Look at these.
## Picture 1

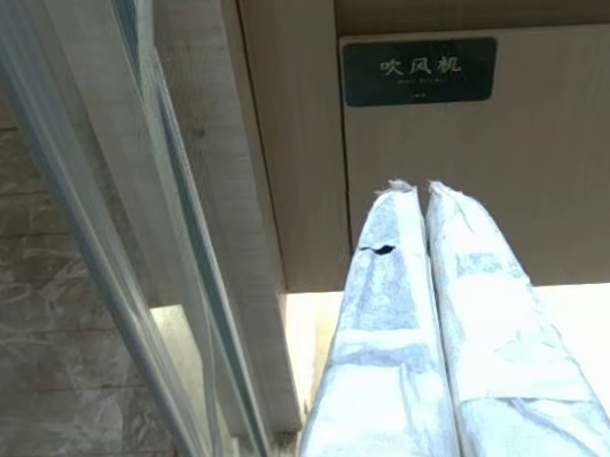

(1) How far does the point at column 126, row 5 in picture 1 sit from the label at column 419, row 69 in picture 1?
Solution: 22.7 cm
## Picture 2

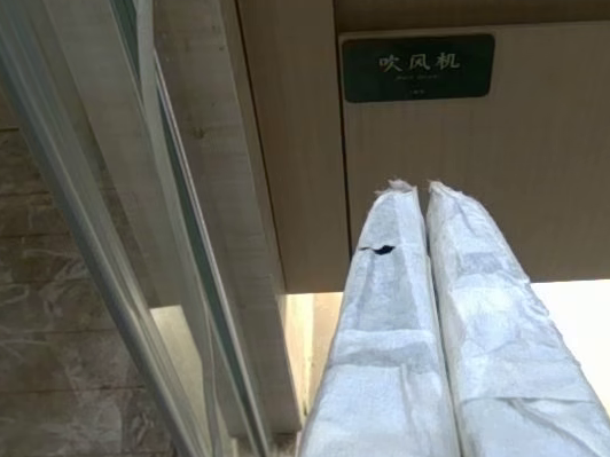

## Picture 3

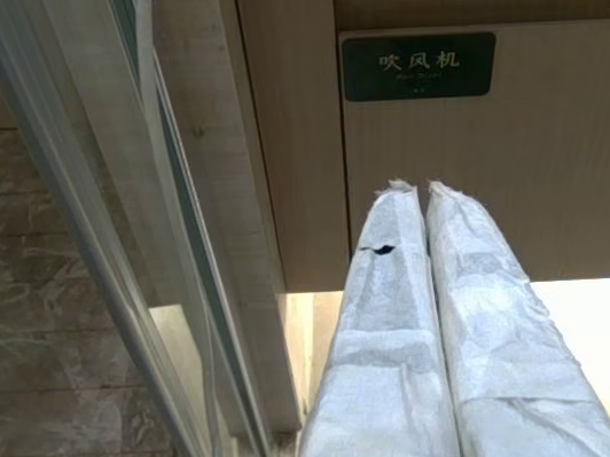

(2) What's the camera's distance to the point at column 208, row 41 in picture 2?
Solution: 41.6 cm
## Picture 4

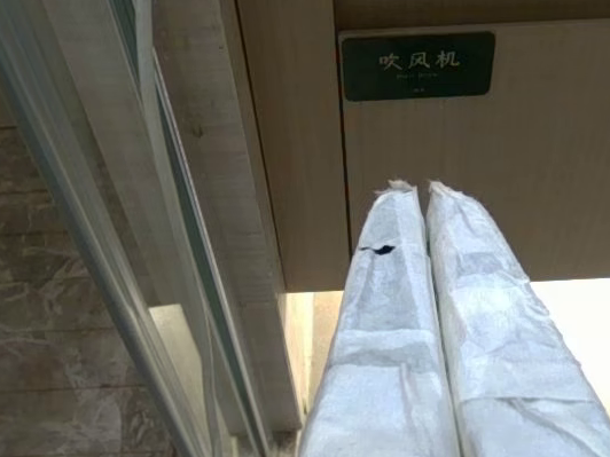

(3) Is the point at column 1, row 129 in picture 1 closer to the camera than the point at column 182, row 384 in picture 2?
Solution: no
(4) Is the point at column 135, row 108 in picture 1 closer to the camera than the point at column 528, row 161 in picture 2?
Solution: yes
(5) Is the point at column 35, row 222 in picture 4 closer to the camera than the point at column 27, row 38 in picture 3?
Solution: no
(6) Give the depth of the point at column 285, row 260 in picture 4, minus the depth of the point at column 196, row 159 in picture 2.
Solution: 15.6 cm
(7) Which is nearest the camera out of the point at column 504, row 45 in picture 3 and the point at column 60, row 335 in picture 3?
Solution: the point at column 504, row 45 in picture 3
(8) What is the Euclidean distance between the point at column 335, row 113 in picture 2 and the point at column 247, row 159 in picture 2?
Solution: 7.8 cm
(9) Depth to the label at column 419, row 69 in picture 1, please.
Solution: 49.0 cm
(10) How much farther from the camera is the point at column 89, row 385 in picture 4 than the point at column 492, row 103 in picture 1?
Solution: 32.6 cm
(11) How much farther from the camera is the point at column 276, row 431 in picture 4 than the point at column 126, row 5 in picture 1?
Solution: 41.3 cm
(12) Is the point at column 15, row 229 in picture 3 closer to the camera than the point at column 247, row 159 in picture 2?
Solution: no
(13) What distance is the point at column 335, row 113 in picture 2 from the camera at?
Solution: 51.8 cm
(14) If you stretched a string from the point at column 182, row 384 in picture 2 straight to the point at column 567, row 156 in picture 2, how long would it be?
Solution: 33.4 cm
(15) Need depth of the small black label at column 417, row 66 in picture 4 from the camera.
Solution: 48.7 cm
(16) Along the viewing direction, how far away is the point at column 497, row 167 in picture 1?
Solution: 55.3 cm
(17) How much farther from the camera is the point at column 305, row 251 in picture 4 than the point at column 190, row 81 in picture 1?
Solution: 18.9 cm
